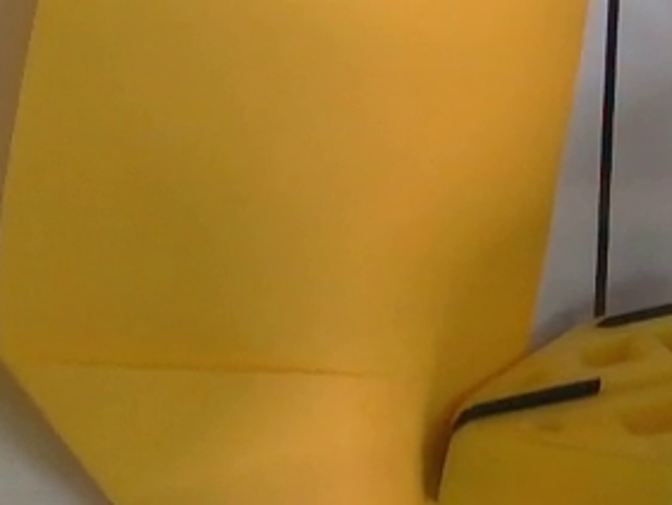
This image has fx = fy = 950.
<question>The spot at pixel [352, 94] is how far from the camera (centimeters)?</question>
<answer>Roughly 12.1 cm</answer>
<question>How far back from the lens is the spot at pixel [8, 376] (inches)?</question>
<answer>Roughly 3.9 in</answer>
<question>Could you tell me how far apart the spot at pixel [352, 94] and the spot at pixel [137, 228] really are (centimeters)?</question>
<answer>Roughly 3.4 cm</answer>
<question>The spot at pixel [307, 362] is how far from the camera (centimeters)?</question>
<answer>Roughly 11.8 cm</answer>
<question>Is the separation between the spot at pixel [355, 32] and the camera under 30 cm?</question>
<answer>Yes</answer>
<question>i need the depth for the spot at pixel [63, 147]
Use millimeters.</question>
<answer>Roughly 97 mm</answer>
